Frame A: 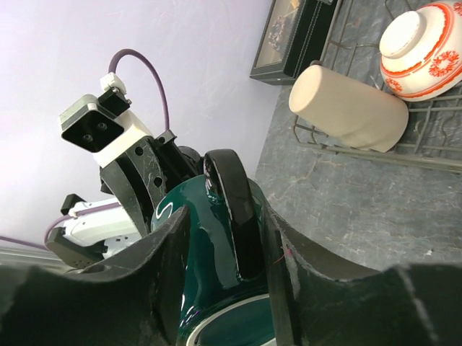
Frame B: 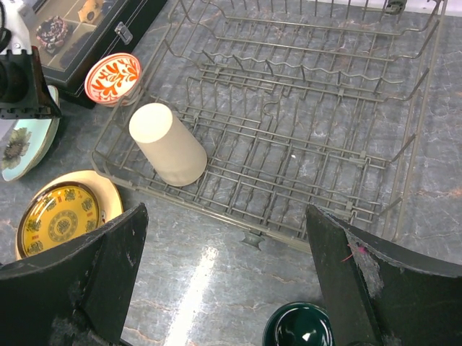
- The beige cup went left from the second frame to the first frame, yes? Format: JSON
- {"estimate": "no"}
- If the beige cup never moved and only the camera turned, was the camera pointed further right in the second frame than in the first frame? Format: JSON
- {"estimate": "yes"}
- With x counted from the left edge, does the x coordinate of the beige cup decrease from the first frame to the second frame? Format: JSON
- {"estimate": "yes"}
